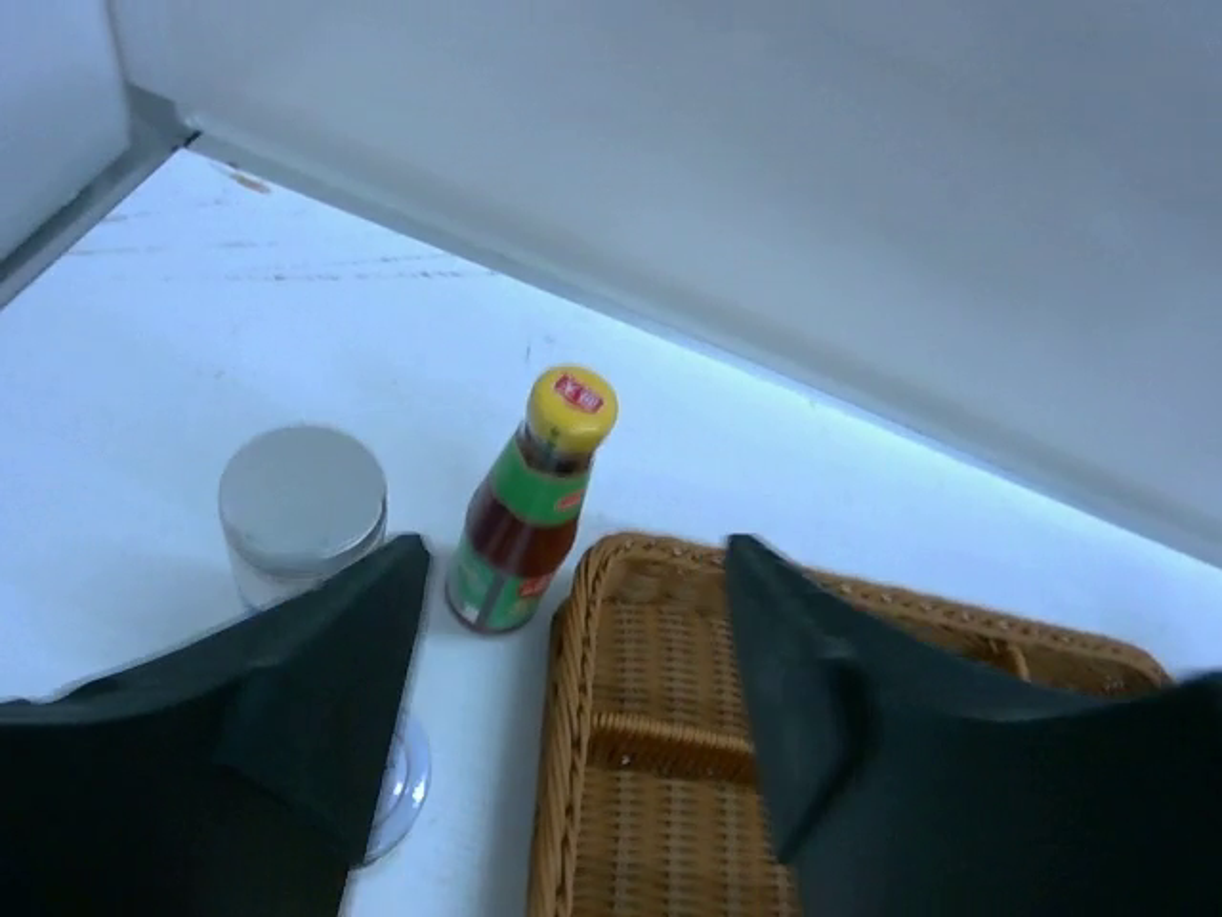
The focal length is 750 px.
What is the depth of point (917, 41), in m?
0.409
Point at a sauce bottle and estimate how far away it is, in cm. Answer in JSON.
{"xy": [524, 511], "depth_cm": 30.9}
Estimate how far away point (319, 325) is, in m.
0.490
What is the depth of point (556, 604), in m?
0.434
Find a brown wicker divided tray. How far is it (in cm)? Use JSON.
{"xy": [652, 826], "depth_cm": 37.7}
